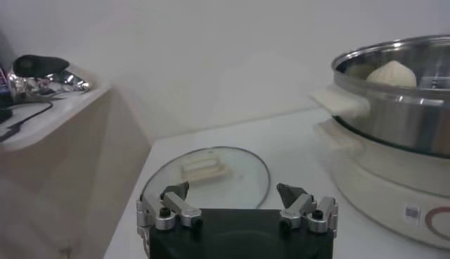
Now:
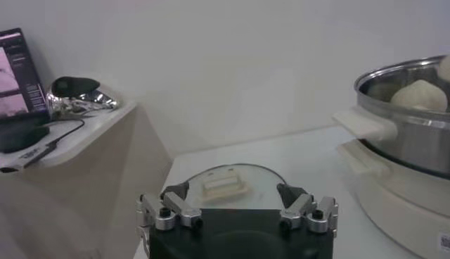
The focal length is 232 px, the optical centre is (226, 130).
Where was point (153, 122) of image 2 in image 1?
[129, 105]
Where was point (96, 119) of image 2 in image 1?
[66, 102]
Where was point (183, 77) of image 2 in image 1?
[160, 58]
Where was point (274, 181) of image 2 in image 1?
[253, 162]
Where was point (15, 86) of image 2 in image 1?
out of view
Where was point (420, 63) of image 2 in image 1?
[393, 45]
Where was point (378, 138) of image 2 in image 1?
[352, 114]
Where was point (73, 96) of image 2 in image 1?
[39, 76]
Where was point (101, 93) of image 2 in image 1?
[72, 74]
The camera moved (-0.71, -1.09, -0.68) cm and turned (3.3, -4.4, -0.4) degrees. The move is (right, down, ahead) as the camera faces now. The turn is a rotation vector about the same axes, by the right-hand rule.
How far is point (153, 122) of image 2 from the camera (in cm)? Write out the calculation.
In image 1: (129, 105)
Lens distortion: small
With the camera's turn undone = (129, 105) rotated by (-3.3, 4.4, 0.4) degrees = (150, 118)
Shift in y = 118 − 122 = -4 px, too small to triangulate
Depth ≈ 71.6 cm
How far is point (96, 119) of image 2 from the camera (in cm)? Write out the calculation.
In image 1: (66, 102)
Lens distortion: small
With the camera's turn undone = (66, 102) rotated by (-3.3, 4.4, 0.4) degrees = (92, 115)
Shift in x = 92 − 96 = -4 px, too small to triangulate
Depth ≈ 55.8 cm
